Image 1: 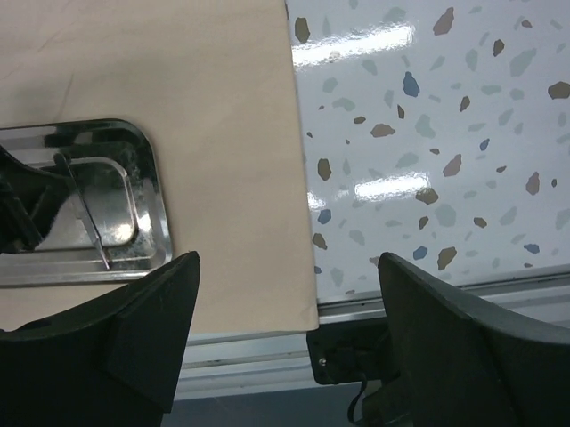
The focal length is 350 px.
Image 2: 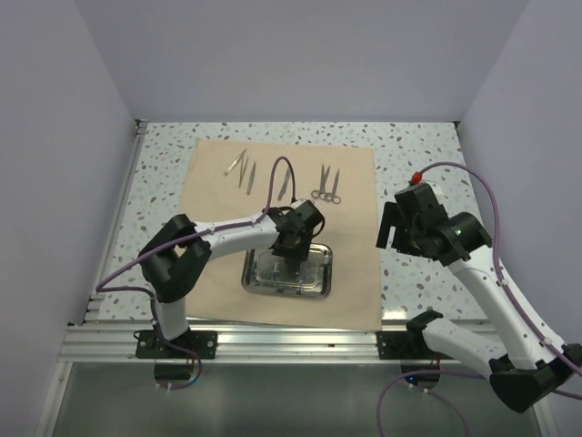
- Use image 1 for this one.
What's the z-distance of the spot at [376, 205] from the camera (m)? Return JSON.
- {"answer_m": 0.332}
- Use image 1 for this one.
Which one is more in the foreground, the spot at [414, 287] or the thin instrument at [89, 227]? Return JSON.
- {"answer": "spot at [414, 287]"}
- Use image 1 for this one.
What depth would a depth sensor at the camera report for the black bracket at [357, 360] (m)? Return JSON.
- {"answer_m": 0.372}
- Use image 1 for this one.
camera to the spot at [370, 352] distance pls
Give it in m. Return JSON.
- {"answer_m": 0.360}
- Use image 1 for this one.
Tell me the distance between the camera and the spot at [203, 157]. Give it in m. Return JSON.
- {"answer_m": 0.328}
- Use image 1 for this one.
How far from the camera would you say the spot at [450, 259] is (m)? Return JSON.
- {"answer_m": 0.342}
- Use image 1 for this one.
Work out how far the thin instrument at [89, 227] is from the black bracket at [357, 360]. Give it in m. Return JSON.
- {"answer_m": 0.312}
